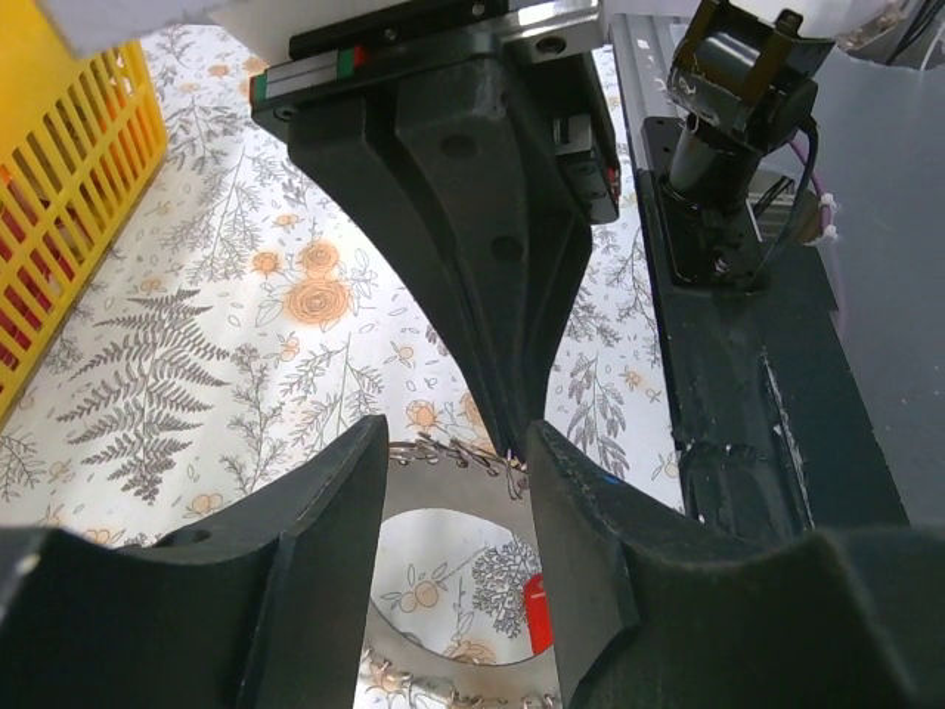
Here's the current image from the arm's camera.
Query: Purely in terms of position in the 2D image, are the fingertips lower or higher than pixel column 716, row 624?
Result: Higher.
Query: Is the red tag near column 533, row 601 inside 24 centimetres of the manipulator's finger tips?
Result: Yes.
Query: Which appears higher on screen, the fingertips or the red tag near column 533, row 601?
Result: The fingertips.
